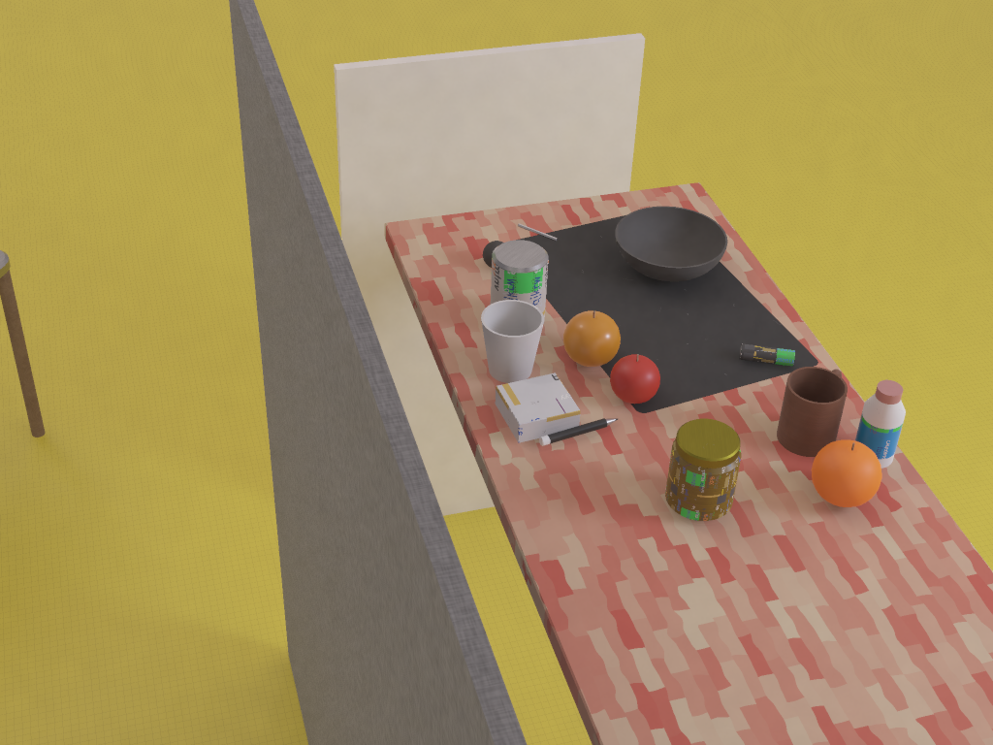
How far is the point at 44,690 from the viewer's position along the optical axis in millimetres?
2589

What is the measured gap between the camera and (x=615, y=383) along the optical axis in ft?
5.890

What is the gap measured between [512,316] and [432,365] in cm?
87.3

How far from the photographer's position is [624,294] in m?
2.005

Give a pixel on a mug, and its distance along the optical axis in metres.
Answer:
(811, 409), 1.706 metres

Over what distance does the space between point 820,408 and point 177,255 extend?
2338 mm

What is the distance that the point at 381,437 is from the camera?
1.175 meters

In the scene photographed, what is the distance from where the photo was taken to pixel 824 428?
172.3 cm

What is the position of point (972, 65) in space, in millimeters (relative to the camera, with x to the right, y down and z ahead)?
(1545, -997, 4669)

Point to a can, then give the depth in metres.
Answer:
[520,273], 1.854 metres

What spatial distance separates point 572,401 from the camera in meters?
1.772

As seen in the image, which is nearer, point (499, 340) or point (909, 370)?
point (499, 340)

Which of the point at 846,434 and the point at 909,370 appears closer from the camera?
the point at 846,434

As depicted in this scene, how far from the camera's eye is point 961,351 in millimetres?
3463

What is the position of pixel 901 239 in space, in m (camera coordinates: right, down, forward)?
(1.083, -0.357, 3.845)

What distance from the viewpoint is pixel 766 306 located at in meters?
1.994

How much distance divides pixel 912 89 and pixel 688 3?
34.69 inches

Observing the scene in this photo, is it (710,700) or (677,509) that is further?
(677,509)

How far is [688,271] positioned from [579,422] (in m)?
0.331
